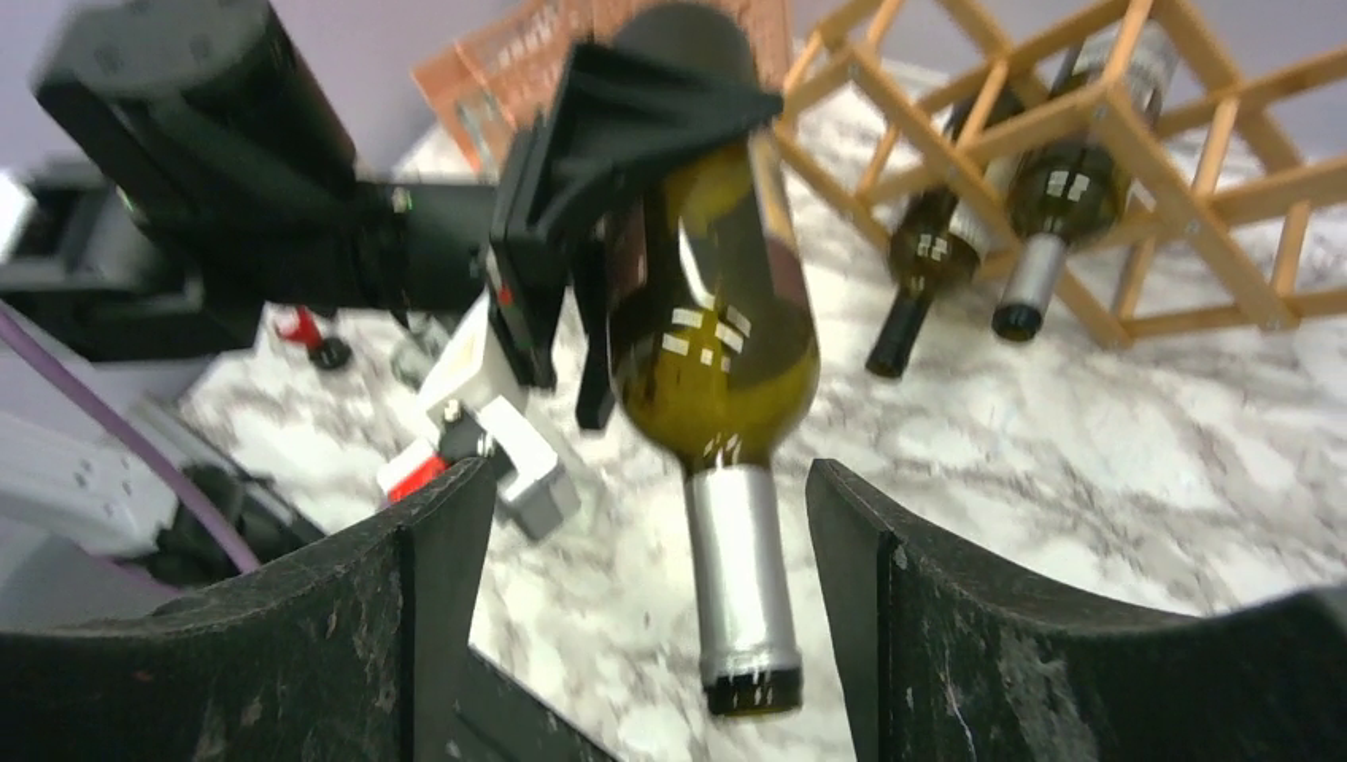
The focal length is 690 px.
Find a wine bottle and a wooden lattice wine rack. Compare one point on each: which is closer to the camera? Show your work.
Wine bottle: at (714, 342), depth ≈ 22.0 cm
Wooden lattice wine rack: at (1195, 213), depth ≈ 42.2 cm
Compare the depths: 22.0 < 42.2
Answer: wine bottle
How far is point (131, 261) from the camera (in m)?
0.25
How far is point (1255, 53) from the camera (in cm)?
57.3
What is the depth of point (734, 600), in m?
0.19
